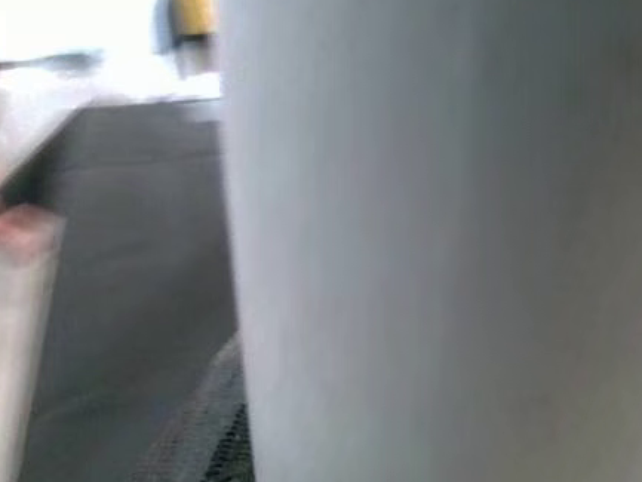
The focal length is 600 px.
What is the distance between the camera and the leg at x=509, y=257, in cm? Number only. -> 4.5
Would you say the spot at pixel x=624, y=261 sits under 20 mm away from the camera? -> no
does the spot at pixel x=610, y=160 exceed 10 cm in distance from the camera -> no
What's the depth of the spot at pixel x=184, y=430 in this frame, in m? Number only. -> 0.064
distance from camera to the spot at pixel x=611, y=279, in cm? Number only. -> 4.5
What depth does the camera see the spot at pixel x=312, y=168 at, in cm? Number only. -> 4.9
